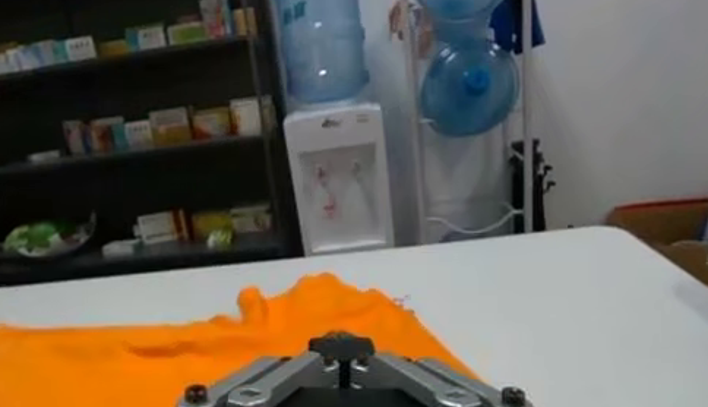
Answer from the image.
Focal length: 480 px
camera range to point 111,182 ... 185.7 centimetres
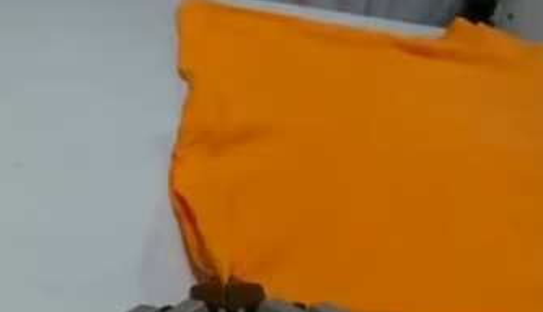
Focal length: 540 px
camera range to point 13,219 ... 25.1 centimetres
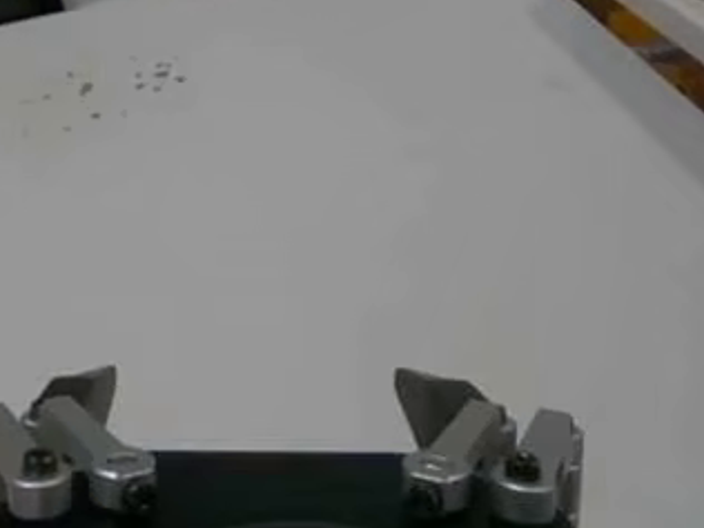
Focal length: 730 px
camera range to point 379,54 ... 47.6 centimetres
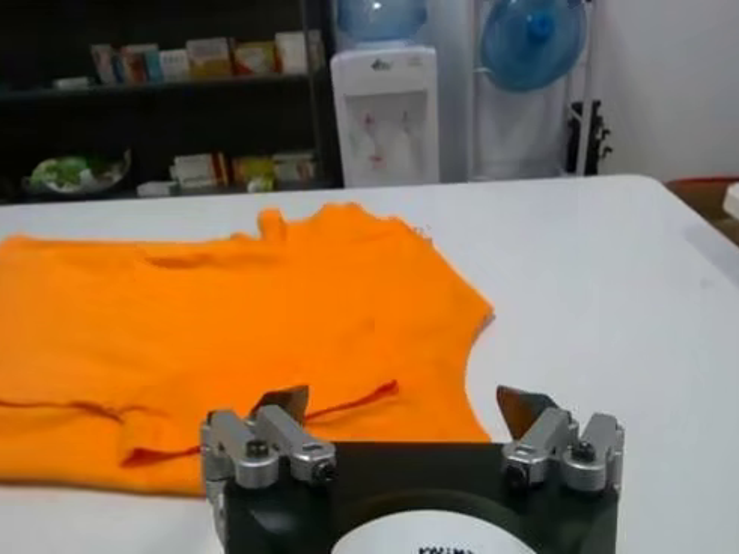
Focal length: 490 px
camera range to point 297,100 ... 177.2 centimetres
